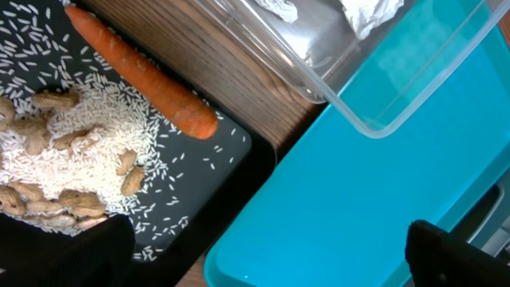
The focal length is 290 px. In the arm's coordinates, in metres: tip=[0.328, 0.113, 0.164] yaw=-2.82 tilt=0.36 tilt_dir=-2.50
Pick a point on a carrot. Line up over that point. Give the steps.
Carrot: pixel (176, 102)
Spot straight below the gripper: (207, 113)
Gap right in the image ≈ -0.022 m
Gap up in the image ≈ 0.009 m
Image right, in the arm's axes = (cos(yaw), sin(yaw)) = (cos(-2.82), sin(-2.82)) = (-0.949, -0.316)
Image up, in the arm's axes = (-sin(yaw), cos(yaw)) = (0.316, -0.949)
Move = gap right × image right + gap up × image up = -0.022 × (-0.949, -0.316) + 0.009 × (0.316, -0.949) = (0.024, -0.002) m
Goal = tip + move = (0.328, 0.113) + (0.024, -0.002) = (0.352, 0.111) m
Length of the move = √(0.024² + (-0.002)²) = 0.024 m
Lined up before the move (within 0.02 m)? 0.024 ≥ 0.02, so no
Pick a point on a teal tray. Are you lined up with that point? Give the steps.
Teal tray: pixel (316, 234)
Spot straight below the gripper: (207, 113)
Gap right in the image ≈ 0.120 m
Gap up in the image ≈ -0.171 m
Image right, in the arm's axes = (cos(yaw), sin(yaw)) = (cos(-2.82), sin(-2.82)) = (-0.949, -0.316)
Image up, in the arm's axes = (-sin(yaw), cos(yaw)) = (0.316, -0.949)
Move = gap right × image right + gap up × image up = 0.120 × (-0.949, -0.316) + (-0.171) × (0.316, -0.949) = (-0.168, 0.124) m
Goal = tip + move = (0.328, 0.113) + (-0.168, 0.124) = (0.160, 0.237) m
Length of the move = √((-0.168)² + 0.124²) = 0.209 m
Lined up (within 0.02 m)? 0.209 ≥ 0.02, so no
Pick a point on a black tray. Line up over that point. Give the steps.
Black tray: pixel (21, 239)
Spot straight below the gripper: (207, 113)
Gap right in the image ≈ -0.151 m
Gap up in the image ≈ -0.097 m
Image right, in the arm's axes = (cos(yaw), sin(yaw)) = (cos(-2.82), sin(-2.82)) = (-0.949, -0.316)
Image up, in the arm's axes = (-sin(yaw), cos(yaw)) = (0.316, -0.949)
Move = gap right × image right + gap up × image up = -0.151 × (-0.949, -0.316) + (-0.097) × (0.316, -0.949) = (0.113, 0.140) m
Goal = tip + move = (0.328, 0.113) + (0.113, 0.140) = (0.441, 0.253) m
Length of the move = √(0.113² + 0.140²) = 0.180 m
Lined up before the move (within 0.02 m)? 0.180 ≥ 0.02, so no
